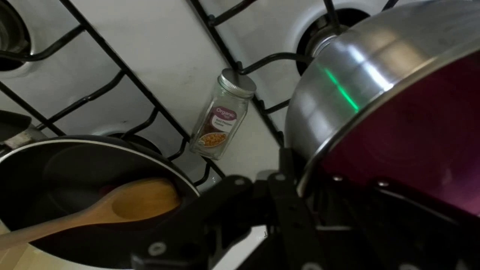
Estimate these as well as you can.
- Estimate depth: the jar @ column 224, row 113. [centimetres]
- ~29.9 cm.
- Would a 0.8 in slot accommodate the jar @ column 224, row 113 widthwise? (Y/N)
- N.
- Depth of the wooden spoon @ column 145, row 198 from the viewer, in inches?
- ~14.9 in.
